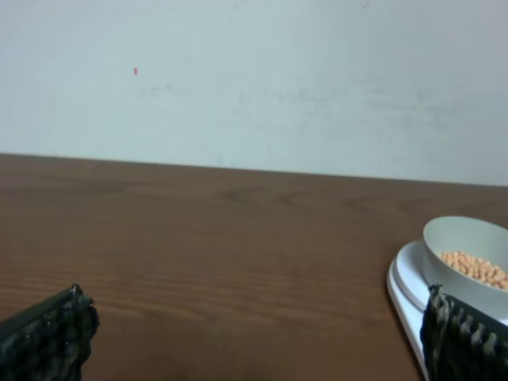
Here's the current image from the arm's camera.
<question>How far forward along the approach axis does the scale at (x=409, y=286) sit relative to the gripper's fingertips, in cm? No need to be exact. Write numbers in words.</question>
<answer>twenty centimetres</answer>
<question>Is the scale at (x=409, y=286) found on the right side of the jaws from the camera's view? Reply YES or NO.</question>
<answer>YES</answer>
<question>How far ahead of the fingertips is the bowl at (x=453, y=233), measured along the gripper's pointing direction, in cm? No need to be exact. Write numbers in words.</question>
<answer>twenty-six centimetres</answer>
